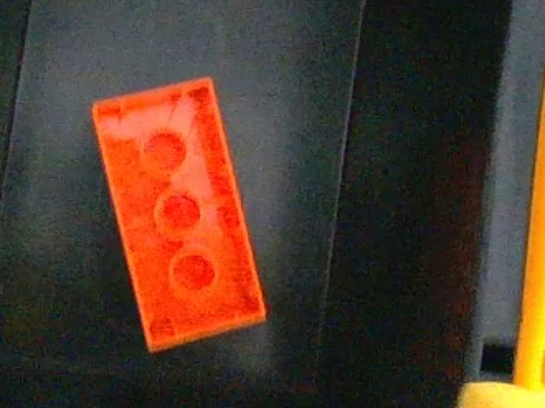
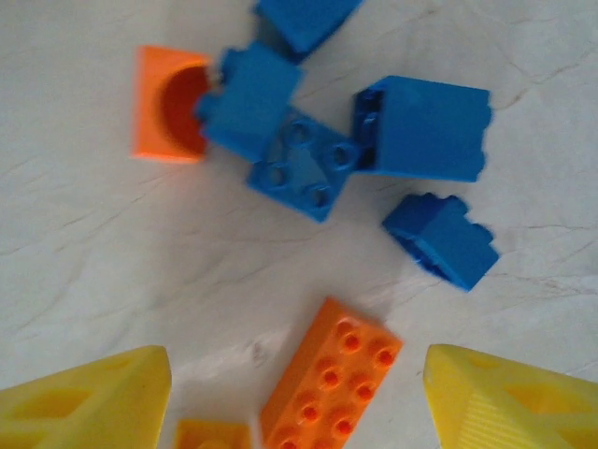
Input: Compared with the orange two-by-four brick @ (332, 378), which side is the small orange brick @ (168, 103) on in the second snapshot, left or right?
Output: Left.
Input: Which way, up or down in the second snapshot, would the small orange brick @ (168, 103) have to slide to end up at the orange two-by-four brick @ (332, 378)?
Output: Down.
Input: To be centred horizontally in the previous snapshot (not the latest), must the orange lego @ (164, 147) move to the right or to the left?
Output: Right.
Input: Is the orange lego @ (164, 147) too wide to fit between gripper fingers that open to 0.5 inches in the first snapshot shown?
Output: Yes.
